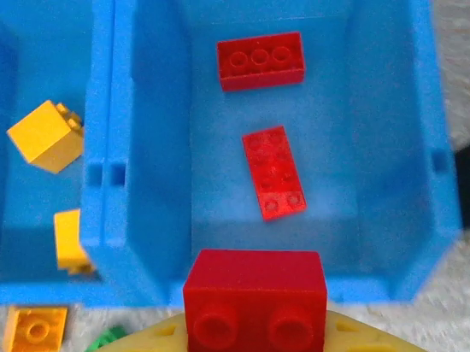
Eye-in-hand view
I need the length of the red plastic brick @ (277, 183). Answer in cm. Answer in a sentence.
In the real world, the longest dimension of the red plastic brick @ (277, 183) is about 6.2 cm.
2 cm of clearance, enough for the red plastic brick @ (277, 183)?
Nope
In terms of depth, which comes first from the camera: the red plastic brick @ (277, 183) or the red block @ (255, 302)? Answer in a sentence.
Checking the red plastic brick @ (277, 183) against the red block @ (255, 302), the one with less depth is the red block.
